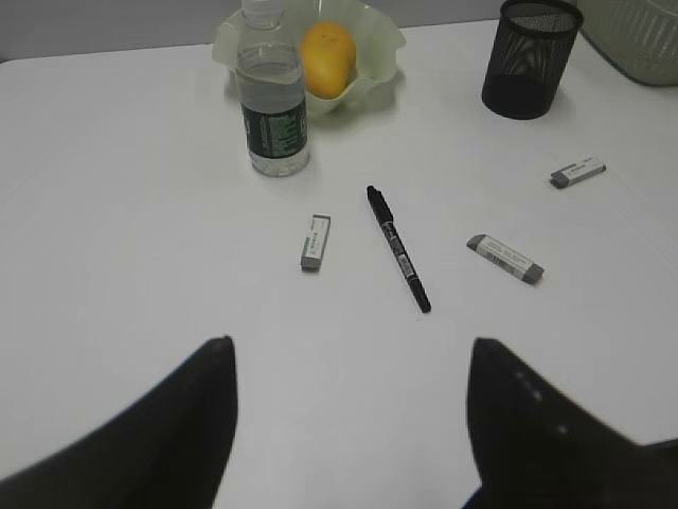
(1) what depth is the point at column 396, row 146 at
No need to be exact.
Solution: ~54 cm
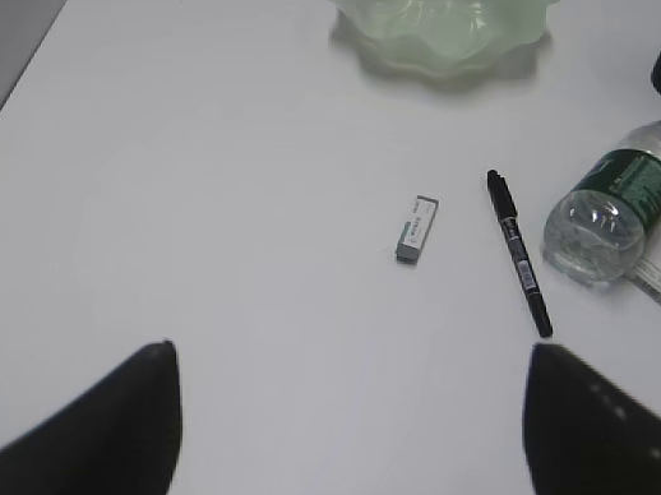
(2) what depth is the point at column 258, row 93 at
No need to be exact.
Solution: ~55 cm
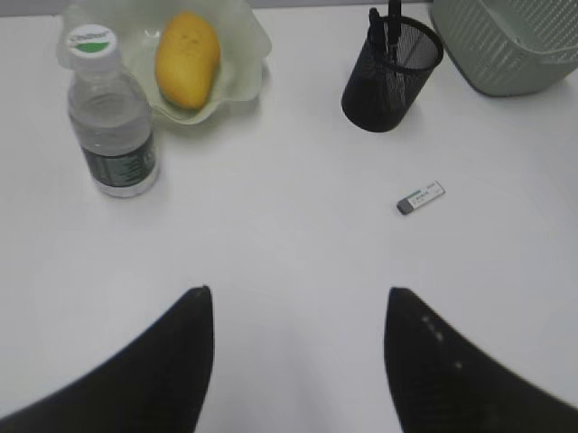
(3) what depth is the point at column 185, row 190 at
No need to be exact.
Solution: ~43 cm
